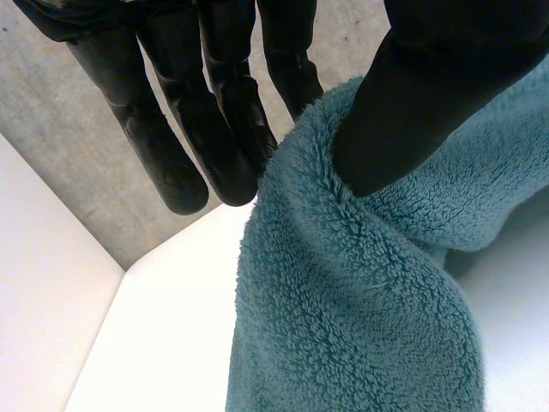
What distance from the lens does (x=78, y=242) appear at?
630mm

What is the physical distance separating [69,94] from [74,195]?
19.2 cm

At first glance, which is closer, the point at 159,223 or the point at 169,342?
the point at 169,342

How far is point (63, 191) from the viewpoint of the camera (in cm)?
66.3

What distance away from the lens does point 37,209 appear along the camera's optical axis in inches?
22.89

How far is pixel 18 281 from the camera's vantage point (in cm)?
46.4

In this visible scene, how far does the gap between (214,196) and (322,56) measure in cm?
37.4

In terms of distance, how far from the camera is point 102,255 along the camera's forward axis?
0.68m

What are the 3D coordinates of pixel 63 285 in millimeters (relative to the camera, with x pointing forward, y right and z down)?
(534, -338, 122)

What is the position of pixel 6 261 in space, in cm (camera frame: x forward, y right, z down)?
(46.6, -37.6, 7.3)

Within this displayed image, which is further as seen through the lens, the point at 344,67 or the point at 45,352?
the point at 344,67

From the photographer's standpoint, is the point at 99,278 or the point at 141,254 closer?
the point at 99,278

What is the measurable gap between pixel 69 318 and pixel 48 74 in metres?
0.43

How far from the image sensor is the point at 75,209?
0.68 metres

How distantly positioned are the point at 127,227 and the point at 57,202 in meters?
0.14

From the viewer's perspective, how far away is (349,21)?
0.69 meters

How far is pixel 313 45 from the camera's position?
69.0 centimetres
